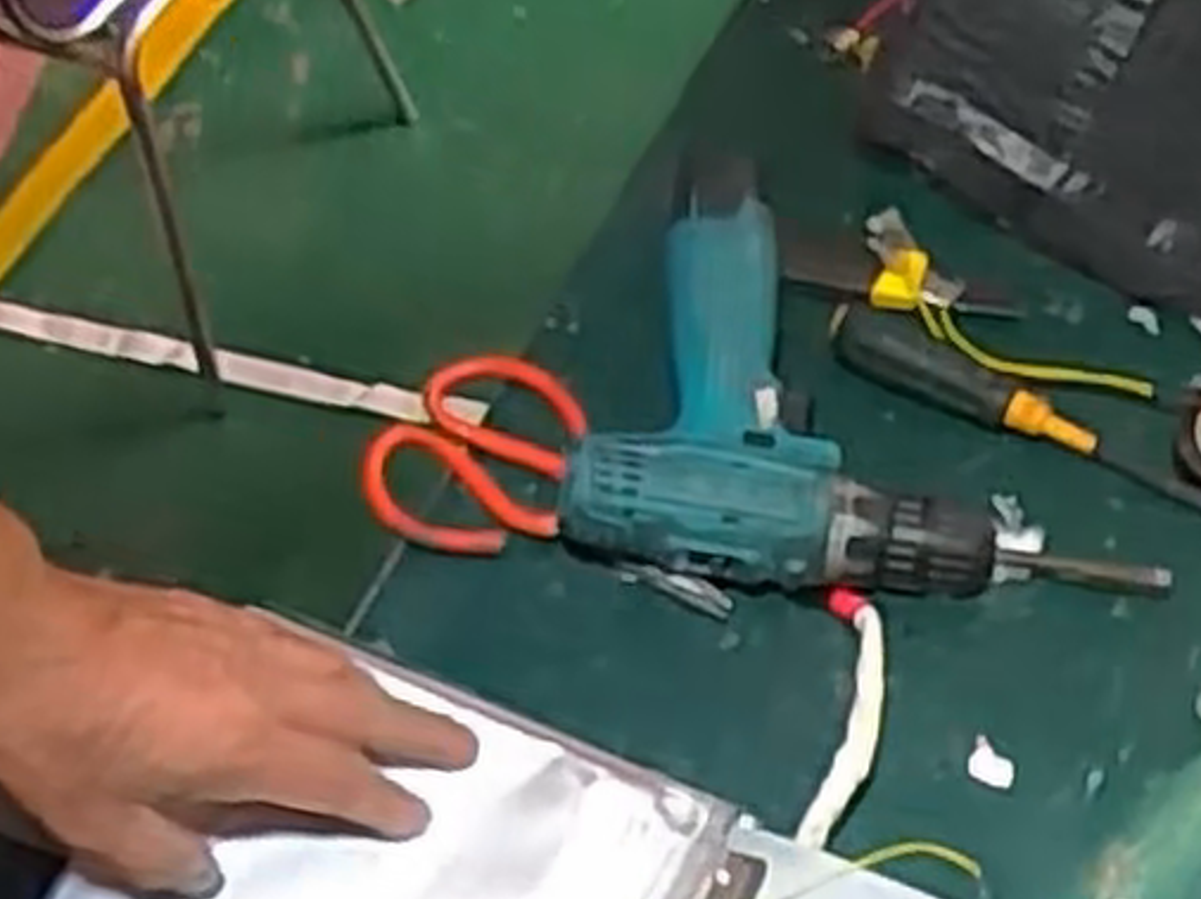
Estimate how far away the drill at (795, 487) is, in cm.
79.5
